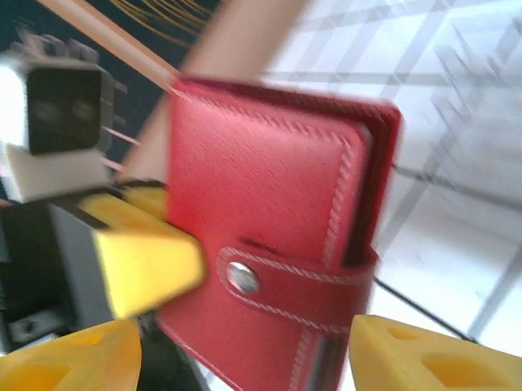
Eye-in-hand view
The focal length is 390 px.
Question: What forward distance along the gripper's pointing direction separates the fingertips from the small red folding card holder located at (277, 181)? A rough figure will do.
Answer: 1 inch.

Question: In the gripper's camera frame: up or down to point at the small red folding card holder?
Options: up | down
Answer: up

